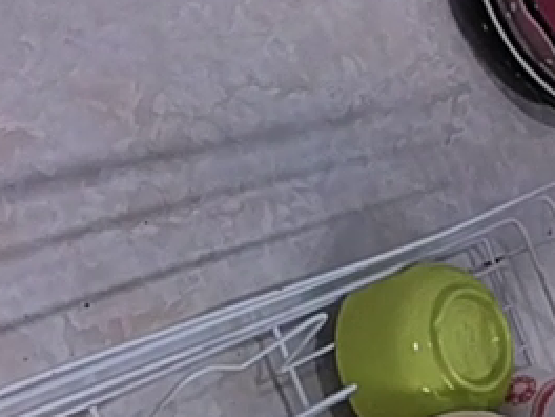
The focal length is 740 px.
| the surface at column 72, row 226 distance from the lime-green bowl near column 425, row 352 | 18.9 centimeters. |
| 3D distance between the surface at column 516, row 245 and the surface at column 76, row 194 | 34.1 centimeters. |
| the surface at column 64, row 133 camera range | 37.9 centimeters. |
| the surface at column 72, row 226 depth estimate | 36.5 centimeters. |
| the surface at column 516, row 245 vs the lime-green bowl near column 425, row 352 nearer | The lime-green bowl near column 425, row 352. |
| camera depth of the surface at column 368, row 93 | 51.3 centimeters. |
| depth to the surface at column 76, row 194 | 37.2 centimeters. |
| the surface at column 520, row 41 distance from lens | 57.4 centimeters. |
